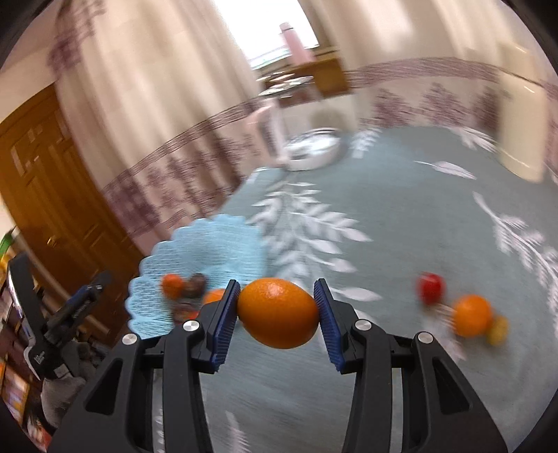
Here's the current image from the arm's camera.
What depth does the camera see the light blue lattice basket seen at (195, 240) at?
33.6 cm

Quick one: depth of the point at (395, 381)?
12.5 cm

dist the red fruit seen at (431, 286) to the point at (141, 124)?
115.9 cm

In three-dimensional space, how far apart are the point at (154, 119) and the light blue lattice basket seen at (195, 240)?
66.4 cm

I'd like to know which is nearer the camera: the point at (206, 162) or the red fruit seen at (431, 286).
the red fruit seen at (431, 286)

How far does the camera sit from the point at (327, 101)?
55.2 cm

